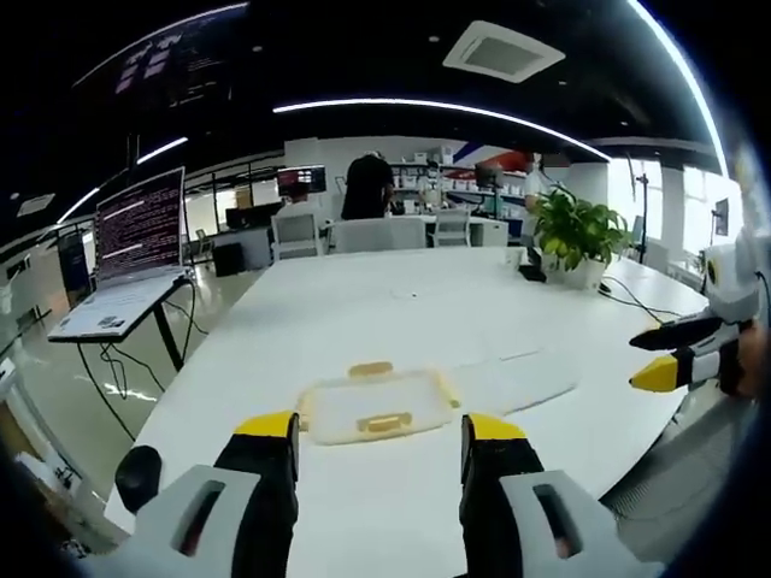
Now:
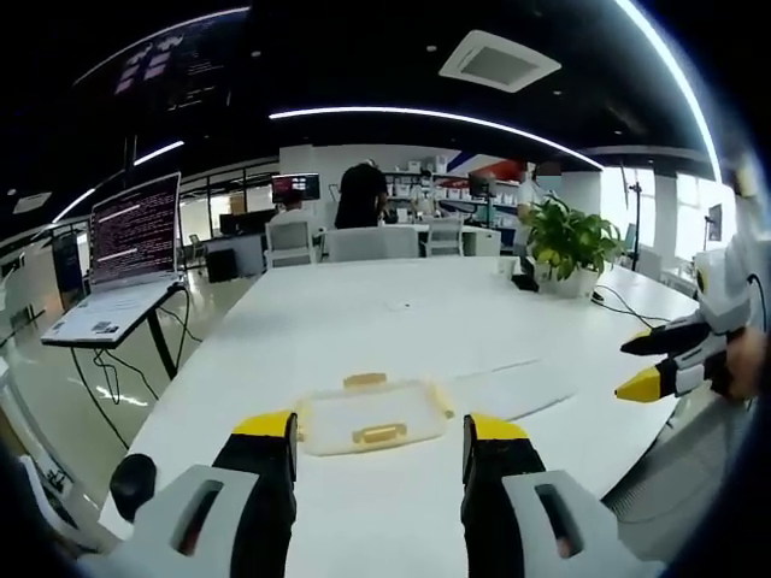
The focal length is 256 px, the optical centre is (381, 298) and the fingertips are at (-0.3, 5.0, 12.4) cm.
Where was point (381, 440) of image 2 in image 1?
[385, 429]
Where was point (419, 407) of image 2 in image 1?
[424, 397]
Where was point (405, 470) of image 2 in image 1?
[409, 460]
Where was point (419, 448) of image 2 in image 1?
[424, 437]
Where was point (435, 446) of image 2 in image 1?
[440, 435]
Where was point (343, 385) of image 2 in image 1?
[348, 374]
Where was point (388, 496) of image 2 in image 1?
[392, 487]
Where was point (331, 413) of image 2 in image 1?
[336, 401]
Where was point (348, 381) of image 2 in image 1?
[353, 370]
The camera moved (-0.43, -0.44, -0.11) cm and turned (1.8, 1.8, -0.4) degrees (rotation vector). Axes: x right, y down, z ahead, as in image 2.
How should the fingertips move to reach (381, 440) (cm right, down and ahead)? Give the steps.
In image 1: (385, 429)
Lens distortion: too large to triangulate
Depth ≈ 25.0 cm
Right of the camera ≈ 0.0 cm
Down from the camera ≈ 15.6 cm
Offset = (right, down, depth) − fingertips = (0.0, 15.6, 25.0) − (-0.3, 5.0, 12.4) = (0.3, 10.6, 12.6) cm
Would the fingertips close on that exact spot? no
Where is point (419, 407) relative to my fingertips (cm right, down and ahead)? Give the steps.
In image 1: (424, 397)
Lens distortion: small
Corrected for the turn = (424, 397) rotated by (-1.8, -1.8, 0.4) degrees = (416, 406)
Shift in x = 416 − 419 = -3 px, too small to triangulate
Depth ≈ 31.6 cm
Right of the camera ≈ 5.1 cm
Down from the camera ≈ 14.6 cm
Offset = (right, down, depth) − fingertips = (5.1, 14.6, 31.6) − (-0.3, 5.0, 12.4) = (5.4, 9.6, 19.2) cm
Would the fingertips close on that exact spot? no
